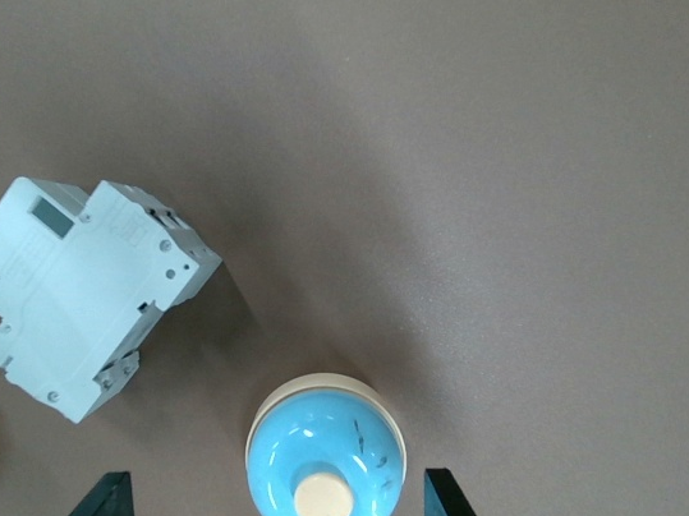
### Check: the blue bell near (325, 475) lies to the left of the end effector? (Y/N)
N

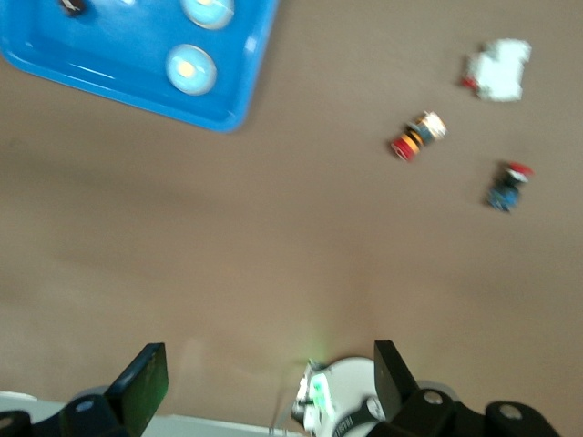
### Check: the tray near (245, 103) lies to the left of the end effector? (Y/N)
Y

